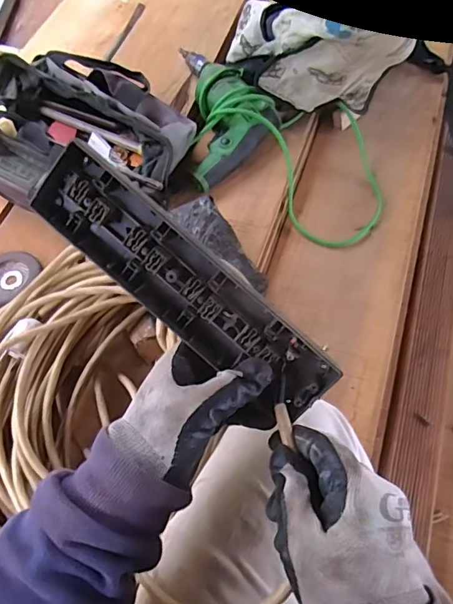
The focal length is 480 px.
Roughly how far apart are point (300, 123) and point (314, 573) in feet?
2.40

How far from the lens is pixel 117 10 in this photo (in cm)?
103.3

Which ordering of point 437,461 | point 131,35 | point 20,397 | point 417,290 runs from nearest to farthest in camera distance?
point 20,397 → point 437,461 → point 417,290 → point 131,35

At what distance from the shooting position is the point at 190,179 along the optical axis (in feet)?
2.46

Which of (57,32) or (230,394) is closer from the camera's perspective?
(230,394)

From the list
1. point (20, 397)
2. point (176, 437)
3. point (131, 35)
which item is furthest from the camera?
point (131, 35)

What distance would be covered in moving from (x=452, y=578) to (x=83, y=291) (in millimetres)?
595

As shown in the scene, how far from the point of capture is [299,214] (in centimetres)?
77.6

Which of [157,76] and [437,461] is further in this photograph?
[157,76]

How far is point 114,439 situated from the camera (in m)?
0.32

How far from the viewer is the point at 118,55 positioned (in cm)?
90.1

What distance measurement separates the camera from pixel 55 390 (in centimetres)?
53.9

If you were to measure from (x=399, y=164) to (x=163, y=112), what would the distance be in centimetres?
40.3

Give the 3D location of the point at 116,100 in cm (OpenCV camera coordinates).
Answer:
(-15.9, -29.0, 69.7)

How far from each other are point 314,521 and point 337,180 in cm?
63.9

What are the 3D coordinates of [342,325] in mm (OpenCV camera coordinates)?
(162, 33, 675)

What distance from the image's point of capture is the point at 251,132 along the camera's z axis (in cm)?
76.4

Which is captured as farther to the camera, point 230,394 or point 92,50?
point 92,50

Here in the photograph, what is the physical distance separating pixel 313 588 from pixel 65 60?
0.76 m

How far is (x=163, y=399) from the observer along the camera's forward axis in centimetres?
31.7

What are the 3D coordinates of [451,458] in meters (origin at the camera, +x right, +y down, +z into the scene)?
(0.332, 0.232, 0.715)

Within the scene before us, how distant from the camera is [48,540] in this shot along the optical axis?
298mm

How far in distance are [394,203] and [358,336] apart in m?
0.25
